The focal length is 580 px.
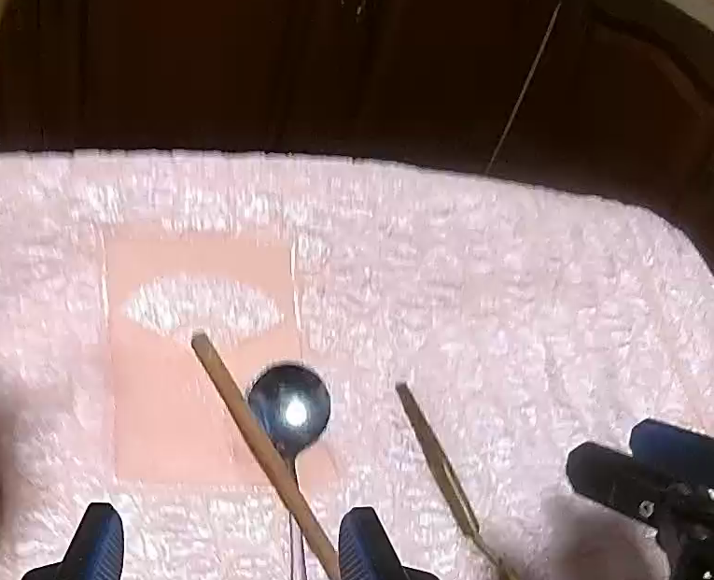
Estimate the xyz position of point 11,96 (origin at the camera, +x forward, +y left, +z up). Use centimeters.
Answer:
(58.8, 40.3, 25.8)

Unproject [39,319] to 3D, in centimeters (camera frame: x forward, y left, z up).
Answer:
(23.9, 14.7, -1.0)

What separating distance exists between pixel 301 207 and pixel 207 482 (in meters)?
0.156

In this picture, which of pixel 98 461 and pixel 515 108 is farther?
pixel 515 108

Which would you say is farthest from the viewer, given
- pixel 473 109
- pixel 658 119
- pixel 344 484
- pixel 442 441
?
pixel 473 109

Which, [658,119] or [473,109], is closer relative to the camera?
[658,119]

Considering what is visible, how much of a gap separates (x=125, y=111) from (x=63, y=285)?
1.727 ft

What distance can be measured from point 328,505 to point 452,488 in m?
0.064

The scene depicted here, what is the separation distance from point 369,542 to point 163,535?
134 millimetres

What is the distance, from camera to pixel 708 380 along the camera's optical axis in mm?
383

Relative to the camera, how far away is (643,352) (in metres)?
0.381

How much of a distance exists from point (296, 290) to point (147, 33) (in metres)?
0.512

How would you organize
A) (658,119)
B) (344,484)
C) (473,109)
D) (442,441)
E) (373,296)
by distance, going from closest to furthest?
(344,484), (442,441), (373,296), (658,119), (473,109)

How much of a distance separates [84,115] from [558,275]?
0.598 m

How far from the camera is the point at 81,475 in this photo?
203 millimetres

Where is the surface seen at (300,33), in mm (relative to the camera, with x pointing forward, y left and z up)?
(735, 61, 354)

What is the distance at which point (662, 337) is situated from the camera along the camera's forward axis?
0.396 metres

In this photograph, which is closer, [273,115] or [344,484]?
[344,484]

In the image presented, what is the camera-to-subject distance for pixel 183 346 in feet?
0.855

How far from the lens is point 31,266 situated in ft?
0.799

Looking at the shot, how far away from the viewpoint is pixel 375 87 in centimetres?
86.2

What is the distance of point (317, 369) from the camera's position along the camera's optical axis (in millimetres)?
281

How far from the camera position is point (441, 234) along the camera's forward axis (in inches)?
13.58
